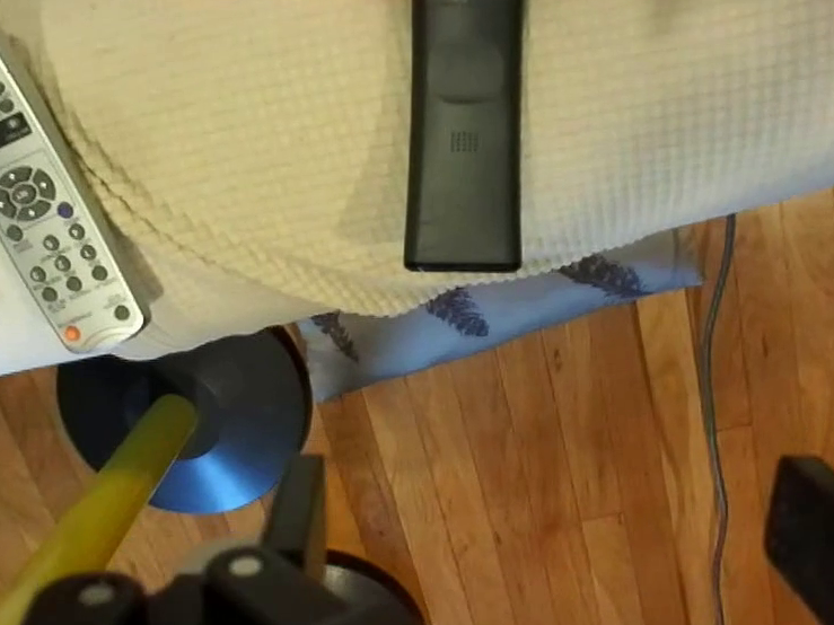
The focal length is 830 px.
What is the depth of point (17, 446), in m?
1.212
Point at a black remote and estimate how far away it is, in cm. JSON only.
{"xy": [464, 179], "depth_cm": 35.7}
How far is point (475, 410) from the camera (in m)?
1.128
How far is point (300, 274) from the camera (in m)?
0.425
